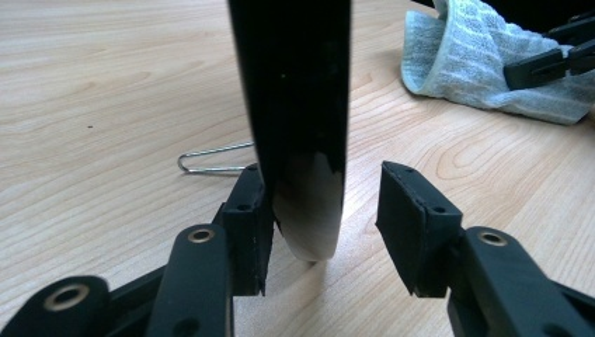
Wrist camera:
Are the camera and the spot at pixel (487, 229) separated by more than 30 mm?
yes
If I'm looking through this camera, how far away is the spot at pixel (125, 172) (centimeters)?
17.3 cm.
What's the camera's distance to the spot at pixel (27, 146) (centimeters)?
Roughly 17.9 cm.
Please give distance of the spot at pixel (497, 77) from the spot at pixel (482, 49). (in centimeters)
Looks like 3.0 cm.
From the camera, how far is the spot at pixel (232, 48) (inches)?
Around 12.3 in.
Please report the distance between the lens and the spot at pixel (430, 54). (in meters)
Close to 0.291 m.
